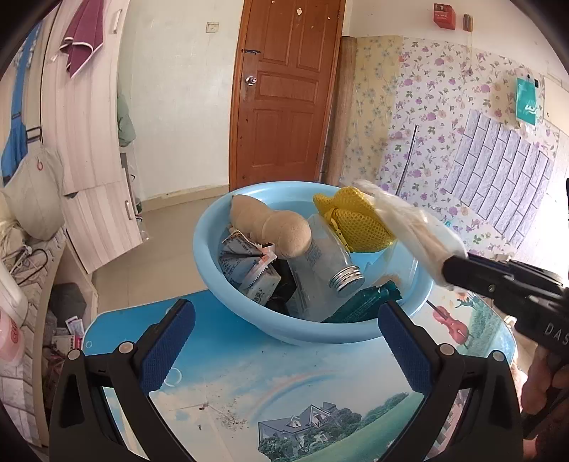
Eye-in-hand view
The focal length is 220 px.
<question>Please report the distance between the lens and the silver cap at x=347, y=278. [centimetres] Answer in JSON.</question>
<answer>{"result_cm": 17.7}</answer>
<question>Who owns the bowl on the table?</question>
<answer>The photo doesn't show who owns the bowl, so I can't tell.</answer>
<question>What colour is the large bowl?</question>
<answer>The large bowl is light blue.</answer>
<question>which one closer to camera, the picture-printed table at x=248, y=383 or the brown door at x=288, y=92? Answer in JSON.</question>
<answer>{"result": "picture-printed table"}</answer>
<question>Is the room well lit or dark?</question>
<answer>The room is well lit, with bright light on the walls and table.</answer>
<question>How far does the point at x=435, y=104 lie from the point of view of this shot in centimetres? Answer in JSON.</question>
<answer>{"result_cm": 96.4}</answer>
